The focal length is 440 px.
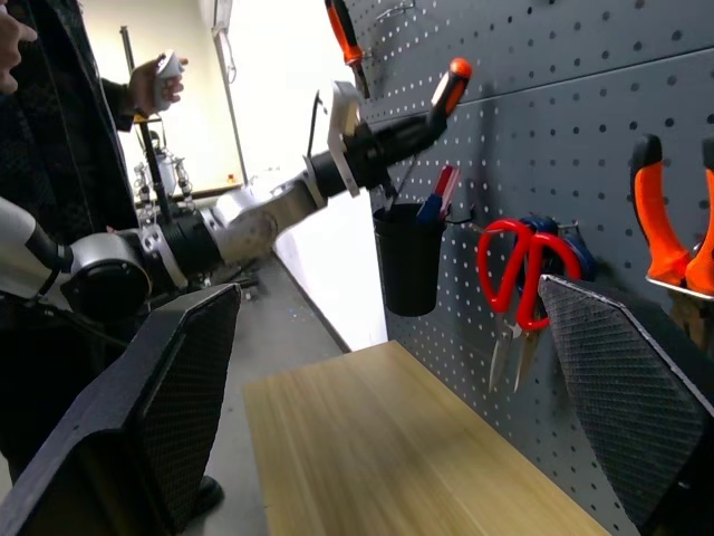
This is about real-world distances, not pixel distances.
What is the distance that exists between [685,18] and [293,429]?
58.6 centimetres

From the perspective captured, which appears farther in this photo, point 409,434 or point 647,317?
point 409,434

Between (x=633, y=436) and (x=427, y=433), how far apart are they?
0.524m

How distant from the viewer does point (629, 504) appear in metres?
0.073

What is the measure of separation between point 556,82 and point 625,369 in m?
0.333

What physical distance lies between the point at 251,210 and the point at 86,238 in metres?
0.148

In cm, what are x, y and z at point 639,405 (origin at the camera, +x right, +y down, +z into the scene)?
(4.6, 2.2, 7.0)

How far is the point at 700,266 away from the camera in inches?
8.88

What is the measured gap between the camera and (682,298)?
0.806ft

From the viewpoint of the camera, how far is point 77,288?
36.6cm

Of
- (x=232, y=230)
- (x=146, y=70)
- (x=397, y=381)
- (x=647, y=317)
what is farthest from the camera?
(x=146, y=70)

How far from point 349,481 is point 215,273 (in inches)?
11.14

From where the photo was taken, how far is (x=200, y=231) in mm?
406

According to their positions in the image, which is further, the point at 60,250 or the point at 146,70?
the point at 146,70

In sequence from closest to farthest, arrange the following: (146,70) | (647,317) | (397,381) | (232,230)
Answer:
1. (647,317)
2. (232,230)
3. (397,381)
4. (146,70)

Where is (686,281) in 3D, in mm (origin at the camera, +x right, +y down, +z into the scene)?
(182, 7, 236)

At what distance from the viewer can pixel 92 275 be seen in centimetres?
36.5

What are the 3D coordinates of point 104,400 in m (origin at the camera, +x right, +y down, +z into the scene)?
(-0.035, 0.018, 0.061)

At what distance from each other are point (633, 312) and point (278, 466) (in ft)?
1.794

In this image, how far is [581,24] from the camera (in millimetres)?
307

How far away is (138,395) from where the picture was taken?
6.0cm

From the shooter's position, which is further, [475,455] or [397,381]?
[397,381]

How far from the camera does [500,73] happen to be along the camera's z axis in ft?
1.290
